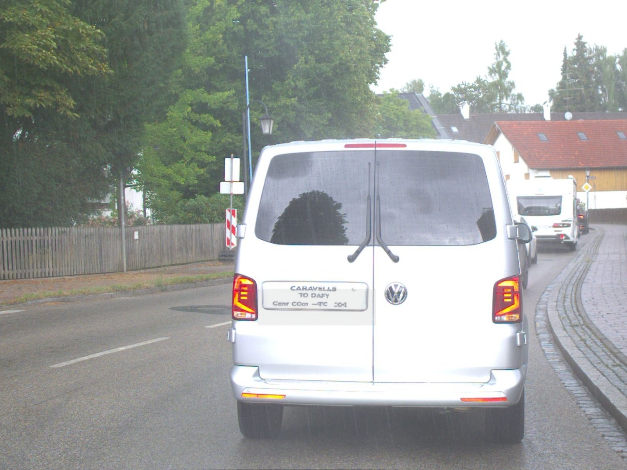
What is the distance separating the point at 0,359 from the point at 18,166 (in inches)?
518

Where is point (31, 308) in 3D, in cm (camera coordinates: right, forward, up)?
(-415, 1973, -108)

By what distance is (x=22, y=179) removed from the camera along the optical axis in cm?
2619

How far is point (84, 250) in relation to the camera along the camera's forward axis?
2757cm

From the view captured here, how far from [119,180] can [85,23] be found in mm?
5818

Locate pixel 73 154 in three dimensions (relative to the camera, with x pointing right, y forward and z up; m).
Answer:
(-4.82, 26.82, 1.60)

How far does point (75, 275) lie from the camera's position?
2709 centimetres

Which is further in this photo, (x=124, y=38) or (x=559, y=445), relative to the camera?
(x=124, y=38)

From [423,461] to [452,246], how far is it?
4.21 ft

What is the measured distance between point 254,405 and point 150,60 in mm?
19703

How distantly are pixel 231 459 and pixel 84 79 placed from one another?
62.9 ft

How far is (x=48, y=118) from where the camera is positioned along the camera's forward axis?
2659cm

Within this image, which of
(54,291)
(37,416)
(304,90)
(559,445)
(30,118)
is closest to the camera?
(559,445)

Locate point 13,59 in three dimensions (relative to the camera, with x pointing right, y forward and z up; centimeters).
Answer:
(-539, 2404, 313)

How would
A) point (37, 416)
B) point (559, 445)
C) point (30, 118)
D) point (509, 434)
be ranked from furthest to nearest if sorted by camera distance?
point (30, 118)
point (37, 416)
point (559, 445)
point (509, 434)

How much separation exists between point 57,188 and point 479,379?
20.1 m

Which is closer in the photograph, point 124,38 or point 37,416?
point 37,416

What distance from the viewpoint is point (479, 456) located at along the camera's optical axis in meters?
7.83

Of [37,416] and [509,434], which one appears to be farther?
[37,416]

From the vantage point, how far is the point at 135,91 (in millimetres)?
28898

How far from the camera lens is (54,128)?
27.0 metres

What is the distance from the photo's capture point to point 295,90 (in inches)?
1759

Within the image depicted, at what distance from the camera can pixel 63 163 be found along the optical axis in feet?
87.7
